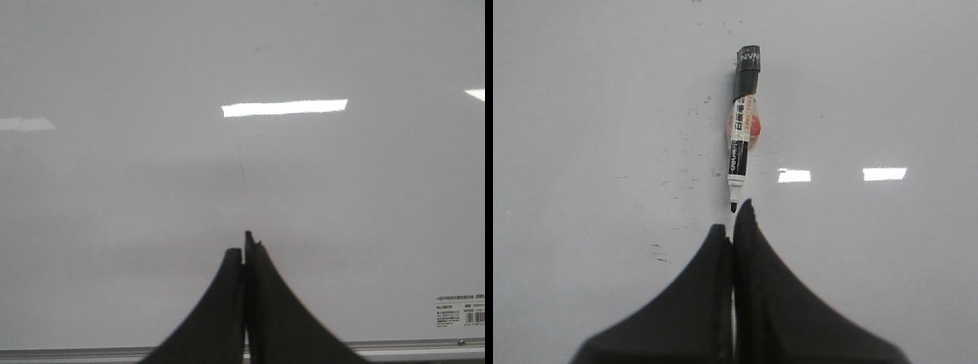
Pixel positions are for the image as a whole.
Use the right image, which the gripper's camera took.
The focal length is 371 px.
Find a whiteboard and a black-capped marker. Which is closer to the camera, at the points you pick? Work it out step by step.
Whiteboard: pixel (607, 114), depth ~ 33.8 cm
Black-capped marker: pixel (742, 129), depth ~ 30.3 cm
Compare the depths: 30.3 < 33.8
Closer to the camera: black-capped marker
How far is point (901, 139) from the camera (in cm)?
32.1
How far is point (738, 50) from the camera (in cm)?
33.9
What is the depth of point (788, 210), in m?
0.319
